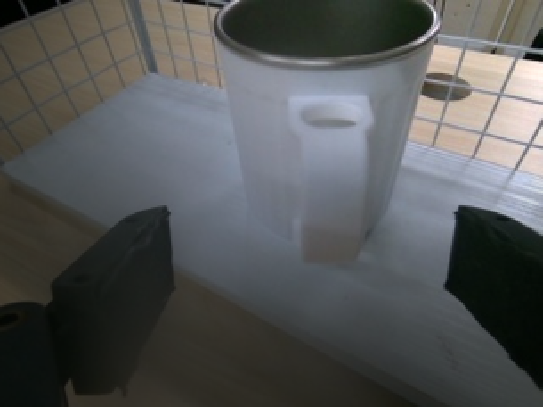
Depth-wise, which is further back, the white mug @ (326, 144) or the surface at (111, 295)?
white mug @ (326, 144)
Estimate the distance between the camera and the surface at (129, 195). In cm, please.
22.7
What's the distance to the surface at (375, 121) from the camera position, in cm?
13.8
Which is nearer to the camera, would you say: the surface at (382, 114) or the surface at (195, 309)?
surface at (382, 114)
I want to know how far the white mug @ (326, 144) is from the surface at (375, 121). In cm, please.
3.8
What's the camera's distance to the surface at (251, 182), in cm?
17.9
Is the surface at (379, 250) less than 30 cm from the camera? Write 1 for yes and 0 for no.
1
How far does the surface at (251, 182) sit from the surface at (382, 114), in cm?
7.0
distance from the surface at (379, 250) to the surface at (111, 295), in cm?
14.5
